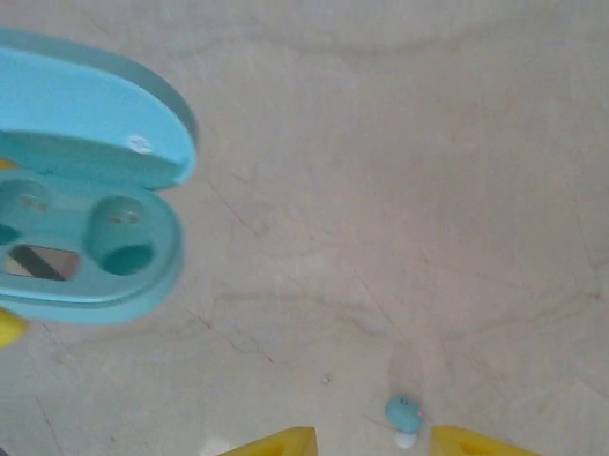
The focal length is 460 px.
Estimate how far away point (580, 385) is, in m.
0.242
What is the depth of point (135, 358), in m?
0.306
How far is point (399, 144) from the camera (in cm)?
29.6
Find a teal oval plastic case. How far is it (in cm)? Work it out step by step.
Location: (98, 135)
Edges: (98, 50), (98, 322)
Apparent size = 322 - 50 = 272 px
Real size ≈ 6.4 cm
Depth = focal length * real size / apparent size = 460 * 6.4 / 272 = 10.8 cm
